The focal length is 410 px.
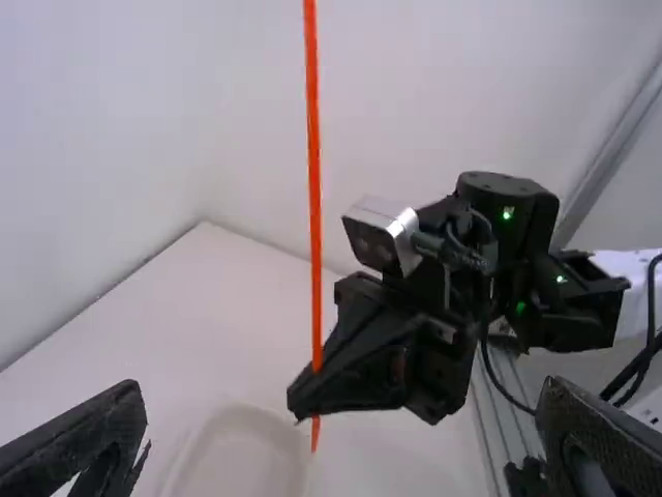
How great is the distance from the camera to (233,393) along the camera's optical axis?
22.82 inches

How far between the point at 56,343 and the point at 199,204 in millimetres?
486

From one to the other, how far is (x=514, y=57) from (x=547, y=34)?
6.7cm

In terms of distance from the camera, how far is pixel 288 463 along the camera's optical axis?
1.647 feet

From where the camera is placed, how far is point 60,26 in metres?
0.418

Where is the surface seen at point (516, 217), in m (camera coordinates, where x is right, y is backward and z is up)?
(0.120, -0.273, 0.023)

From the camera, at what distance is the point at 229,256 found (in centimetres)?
90.5

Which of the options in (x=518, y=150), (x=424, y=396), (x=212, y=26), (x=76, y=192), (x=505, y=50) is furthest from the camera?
(x=518, y=150)

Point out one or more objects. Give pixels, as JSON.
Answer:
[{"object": "upright cable tie", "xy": [314, 207]}]

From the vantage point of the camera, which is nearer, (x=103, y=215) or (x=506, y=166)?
(x=103, y=215)

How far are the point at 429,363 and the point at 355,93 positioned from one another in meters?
0.727

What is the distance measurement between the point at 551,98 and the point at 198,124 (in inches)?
28.25

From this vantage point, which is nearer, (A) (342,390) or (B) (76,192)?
(A) (342,390)

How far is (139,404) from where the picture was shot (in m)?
0.092

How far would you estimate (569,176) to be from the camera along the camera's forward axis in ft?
2.835

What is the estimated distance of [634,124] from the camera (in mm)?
776

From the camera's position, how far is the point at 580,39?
76.2 centimetres

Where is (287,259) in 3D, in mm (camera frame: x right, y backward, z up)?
(-130, -992, -17)
